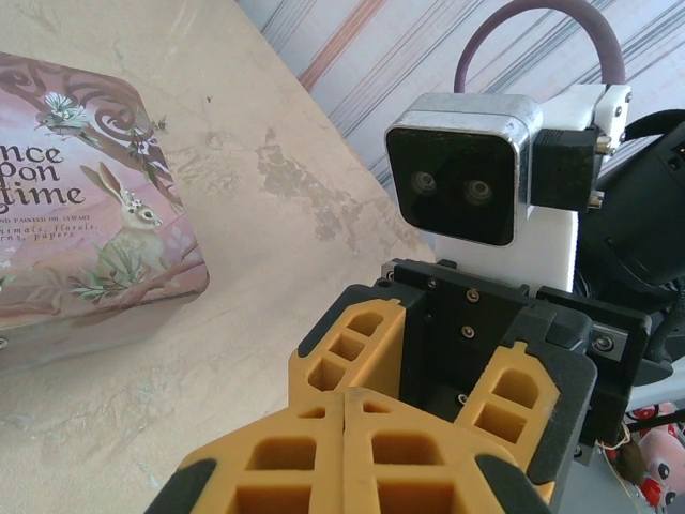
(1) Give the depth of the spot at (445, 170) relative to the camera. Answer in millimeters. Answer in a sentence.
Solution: The depth is 116 mm.
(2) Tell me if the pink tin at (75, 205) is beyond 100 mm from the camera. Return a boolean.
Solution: True
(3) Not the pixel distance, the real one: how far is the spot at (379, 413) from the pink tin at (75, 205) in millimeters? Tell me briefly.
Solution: Approximately 232 mm.
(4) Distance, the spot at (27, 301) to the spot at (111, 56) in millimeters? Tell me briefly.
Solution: Best guess: 340 mm.
